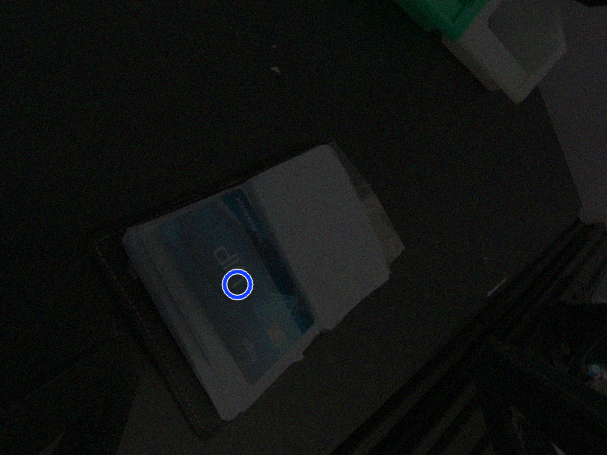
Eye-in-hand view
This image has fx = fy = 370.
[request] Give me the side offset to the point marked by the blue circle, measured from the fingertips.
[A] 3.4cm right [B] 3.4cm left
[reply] B
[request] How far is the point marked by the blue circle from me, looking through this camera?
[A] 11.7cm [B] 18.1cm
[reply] B
